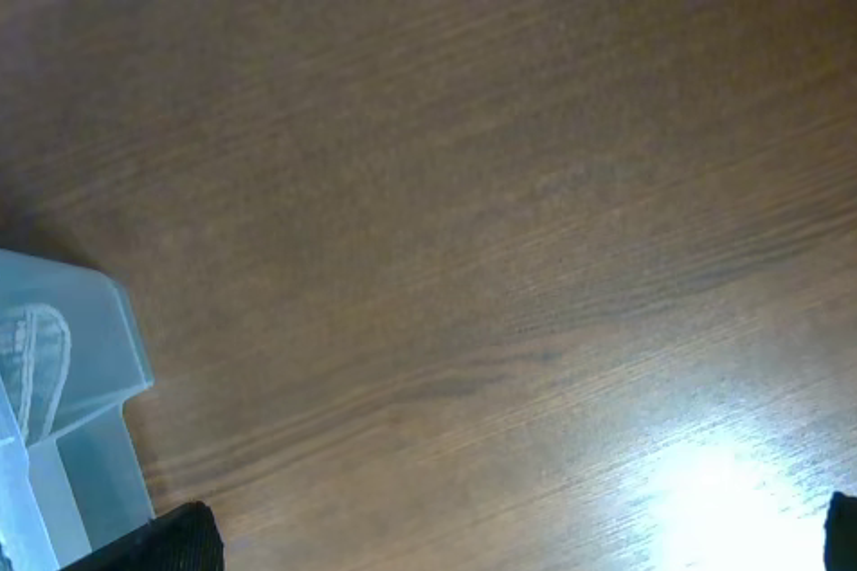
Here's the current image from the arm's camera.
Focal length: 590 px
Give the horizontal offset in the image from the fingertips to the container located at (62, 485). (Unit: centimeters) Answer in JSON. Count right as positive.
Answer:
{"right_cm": -15.8}
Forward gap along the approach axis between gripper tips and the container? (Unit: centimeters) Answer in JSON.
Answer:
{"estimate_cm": 9.2}
